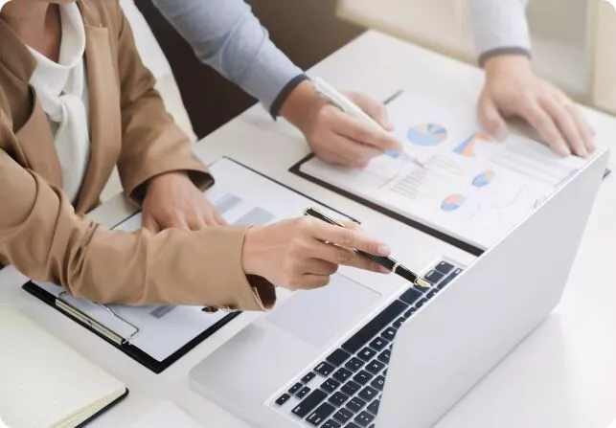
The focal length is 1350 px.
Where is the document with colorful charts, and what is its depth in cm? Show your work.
Pixel: (453, 172)
Edges: (304, 163), (566, 178)
Size in the image = √((566 - 304)² + (178 - 163)²) = 262 px
Physical size ≈ 27.2 cm
Depth = focal length × physical size / size in the image = 1350 × 27.2 / 262 = 140.2 cm
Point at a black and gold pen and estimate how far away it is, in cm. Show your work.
Pixel: (374, 258)
Edges: (306, 209), (431, 287)
Size in the image = √((431 - 306)² + (287 - 209)²) = 147 px
Physical size ≈ 12.1 cm
Depth = focal length × physical size / size in the image = 1350 × 12.1 / 147 = 111.1 cm
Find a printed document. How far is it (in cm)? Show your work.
Pixel: (192, 320)
Edges: (120, 337), (275, 182)
Size in the image = √((275 - 120)² + (337 - 182)²) = 219 px
Physical size ≈ 20.3 cm
Depth = focal length × physical size / size in the image = 1350 × 20.3 / 219 = 125.1 cm
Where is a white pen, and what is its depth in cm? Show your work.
Pixel: (355, 112)
Edges: (313, 80), (422, 164)
Size in the image = √((422 - 313)² + (164 - 80)²) = 138 px
Physical size ≈ 14.7 cm
Depth = focal length × physical size / size in the image = 1350 × 14.7 / 138 = 143.8 cm
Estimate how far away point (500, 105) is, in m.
1.49
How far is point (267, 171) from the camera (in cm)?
143.1
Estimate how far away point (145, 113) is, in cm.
144.9
